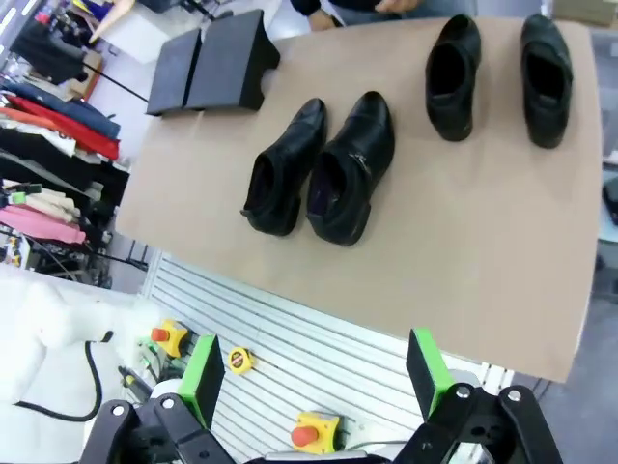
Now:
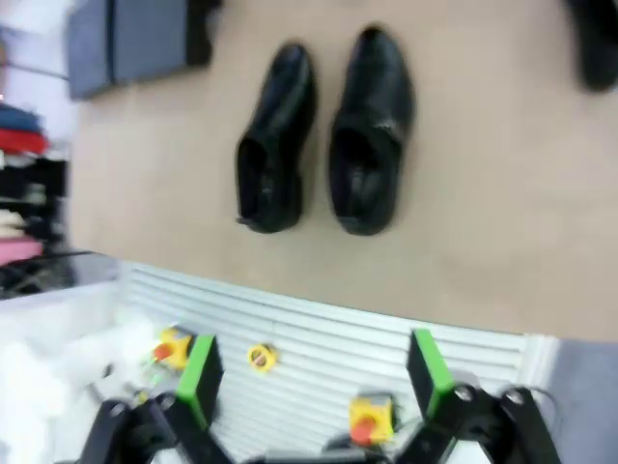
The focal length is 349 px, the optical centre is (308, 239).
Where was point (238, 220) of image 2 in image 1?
[241, 212]
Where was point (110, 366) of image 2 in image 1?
[110, 333]
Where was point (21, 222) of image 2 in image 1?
[73, 209]
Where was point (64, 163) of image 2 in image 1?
[125, 175]
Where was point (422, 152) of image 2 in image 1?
[391, 190]
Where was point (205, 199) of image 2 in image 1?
[228, 208]
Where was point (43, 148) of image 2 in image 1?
[110, 153]
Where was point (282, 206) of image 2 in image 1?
[276, 211]
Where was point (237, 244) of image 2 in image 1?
[242, 245]
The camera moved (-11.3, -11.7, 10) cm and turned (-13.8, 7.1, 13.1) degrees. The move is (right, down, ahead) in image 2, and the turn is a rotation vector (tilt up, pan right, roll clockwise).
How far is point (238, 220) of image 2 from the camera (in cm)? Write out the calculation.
In image 1: (241, 212)
Lens distortion: small
Corrected for the turn = (241, 212) rotated by (13.8, -7.1, -13.1) degrees = (176, 145)
Parallax in y = 145 - 220 = -75 px
Pixels from centre = 145 - 239 = -94 px
Depth = (focal length · move down - pixels from centre · move ahead) / parallax = (349 · (-11.7) - (-94) · 10) / (-75) = (-4083.3 - (-940)) / (-75) = -3143.3 / (-75) = 41.9 cm
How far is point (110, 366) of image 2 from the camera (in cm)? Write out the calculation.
In image 1: (110, 333)
Lens distortion: too large to triangulate
Estimated depth ≈ 71.5 cm
